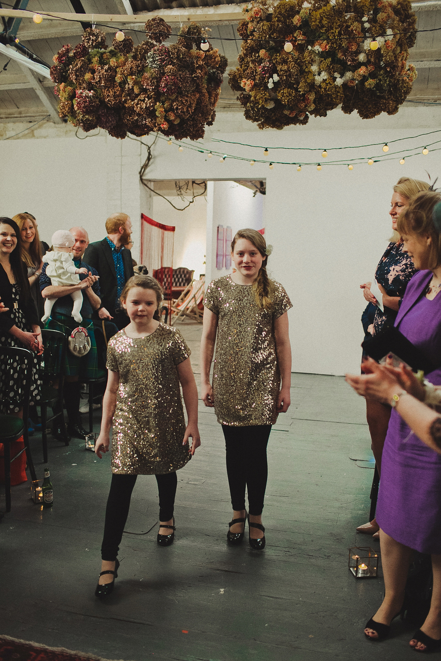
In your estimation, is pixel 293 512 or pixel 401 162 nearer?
pixel 293 512

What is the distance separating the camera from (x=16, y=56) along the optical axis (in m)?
5.90

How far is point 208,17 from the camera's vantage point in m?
3.14

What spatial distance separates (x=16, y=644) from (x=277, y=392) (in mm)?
1421

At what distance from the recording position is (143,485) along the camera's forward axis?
3109 millimetres

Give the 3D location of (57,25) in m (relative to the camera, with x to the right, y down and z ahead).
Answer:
(-1.95, -3.65, 6.02)

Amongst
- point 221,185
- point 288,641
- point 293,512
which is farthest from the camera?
point 221,185

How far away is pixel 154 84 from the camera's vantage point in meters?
2.59

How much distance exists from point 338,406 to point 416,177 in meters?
3.33

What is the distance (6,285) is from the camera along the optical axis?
10.1ft

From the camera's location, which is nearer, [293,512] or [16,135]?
[293,512]

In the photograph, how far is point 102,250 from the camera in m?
4.34

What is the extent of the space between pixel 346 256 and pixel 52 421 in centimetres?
433

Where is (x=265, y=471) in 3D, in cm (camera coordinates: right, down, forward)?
(21, 68, 241)

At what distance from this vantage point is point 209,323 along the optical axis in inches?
97.0

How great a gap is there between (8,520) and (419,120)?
251 inches

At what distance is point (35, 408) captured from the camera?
3588 millimetres

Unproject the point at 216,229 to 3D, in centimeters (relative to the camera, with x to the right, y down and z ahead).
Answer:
(-8, -207, 1032)

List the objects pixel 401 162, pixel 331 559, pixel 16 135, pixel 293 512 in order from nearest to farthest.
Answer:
1. pixel 331 559
2. pixel 293 512
3. pixel 401 162
4. pixel 16 135

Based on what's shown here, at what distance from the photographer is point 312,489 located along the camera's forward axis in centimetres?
308

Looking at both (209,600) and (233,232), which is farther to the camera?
(233,232)

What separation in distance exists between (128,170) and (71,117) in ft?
15.3

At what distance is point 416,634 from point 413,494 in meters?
0.58
